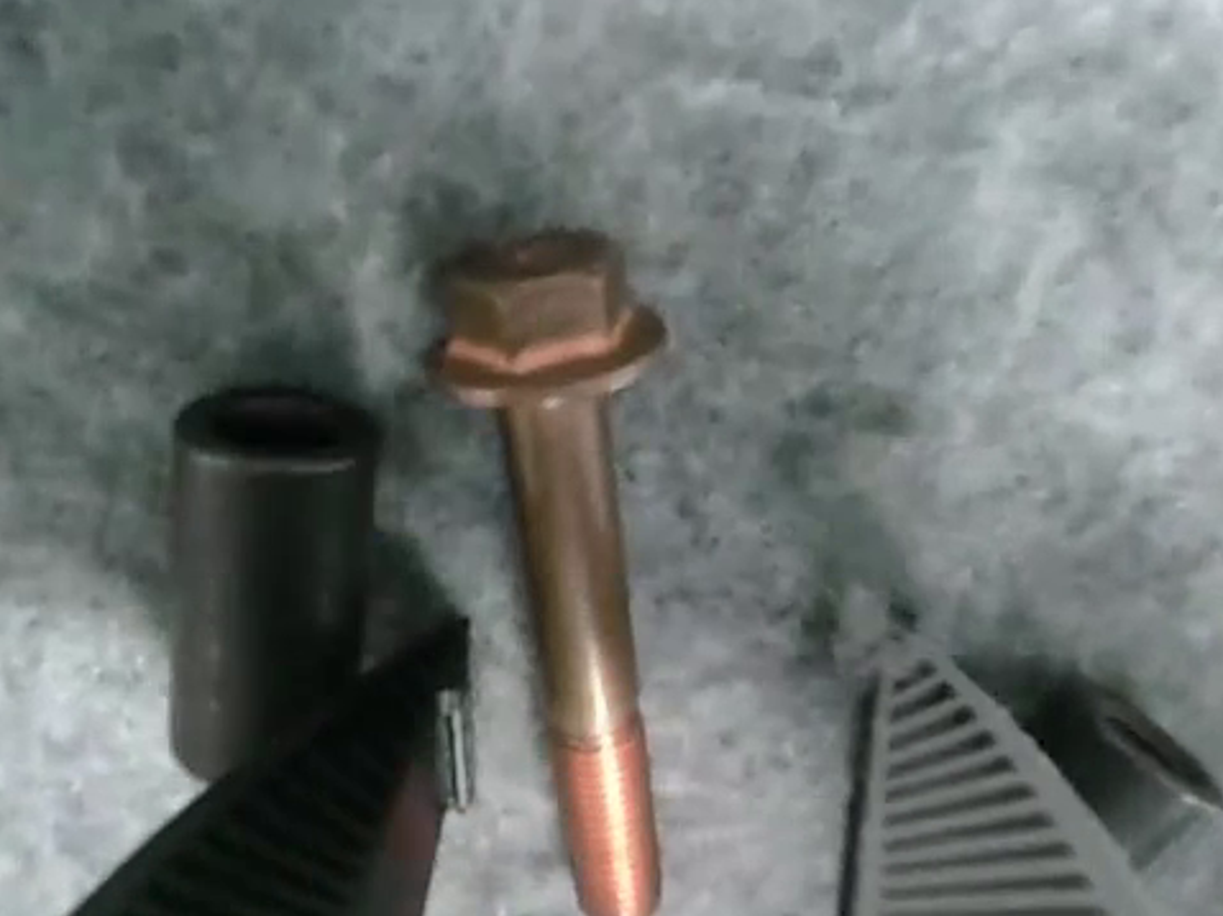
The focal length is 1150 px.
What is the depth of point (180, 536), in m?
0.100
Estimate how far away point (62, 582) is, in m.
0.114
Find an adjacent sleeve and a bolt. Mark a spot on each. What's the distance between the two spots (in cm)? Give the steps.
Adjacent sleeve: pixel (267, 569), depth ~ 9.9 cm
Bolt: pixel (564, 620), depth ~ 11.0 cm
Difference in the image plane ~ 2.7 cm
Depth difference = 11.0 - 9.9 = 1.1 cm
Distance = sqrt(difference in the image plane**2 + depth difference**2) = sqrt(2.7**2 + 1.1**2) = 2.9 cm
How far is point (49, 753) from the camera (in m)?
0.122
